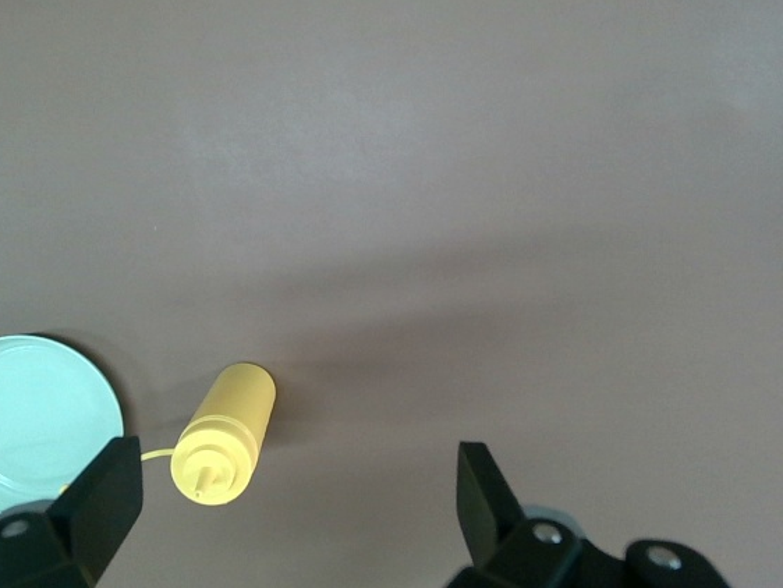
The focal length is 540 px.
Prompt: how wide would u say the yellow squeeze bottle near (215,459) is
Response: 5.7 centimetres

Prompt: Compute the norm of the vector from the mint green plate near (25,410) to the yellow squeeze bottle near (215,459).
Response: 28.6 centimetres

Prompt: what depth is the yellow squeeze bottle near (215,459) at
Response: 40.4 centimetres

